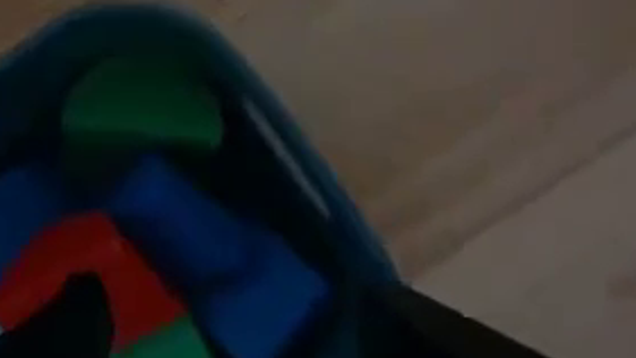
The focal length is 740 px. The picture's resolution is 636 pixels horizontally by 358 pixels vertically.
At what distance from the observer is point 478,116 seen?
0.21 meters

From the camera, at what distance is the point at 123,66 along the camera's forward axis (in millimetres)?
168

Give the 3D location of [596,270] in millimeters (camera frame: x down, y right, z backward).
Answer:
(25, 75, -218)

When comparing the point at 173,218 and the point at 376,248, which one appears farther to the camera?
the point at 173,218

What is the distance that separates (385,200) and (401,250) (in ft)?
0.05

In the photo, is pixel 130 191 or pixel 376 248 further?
pixel 130 191

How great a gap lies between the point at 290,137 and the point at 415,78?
7.4 centimetres

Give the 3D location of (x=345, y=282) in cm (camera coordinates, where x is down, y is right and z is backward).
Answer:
(2.5, 0.6, -18.0)

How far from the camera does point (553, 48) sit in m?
0.21

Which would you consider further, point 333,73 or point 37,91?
point 333,73

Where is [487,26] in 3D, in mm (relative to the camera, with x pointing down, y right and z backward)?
(-42, 45, -212)

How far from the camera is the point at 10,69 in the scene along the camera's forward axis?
143 mm

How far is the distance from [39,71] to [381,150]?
9.8 centimetres

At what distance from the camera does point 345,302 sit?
181 millimetres

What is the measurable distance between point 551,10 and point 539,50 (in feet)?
0.04

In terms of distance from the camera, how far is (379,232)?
8.33 inches

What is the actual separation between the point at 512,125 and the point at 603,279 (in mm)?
49

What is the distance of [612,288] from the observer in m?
0.22

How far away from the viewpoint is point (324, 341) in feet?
0.59

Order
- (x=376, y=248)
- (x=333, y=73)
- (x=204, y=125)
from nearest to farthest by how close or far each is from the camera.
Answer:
1. (x=376, y=248)
2. (x=204, y=125)
3. (x=333, y=73)

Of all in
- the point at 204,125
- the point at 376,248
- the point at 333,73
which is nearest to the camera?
the point at 376,248

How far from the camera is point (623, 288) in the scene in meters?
0.22
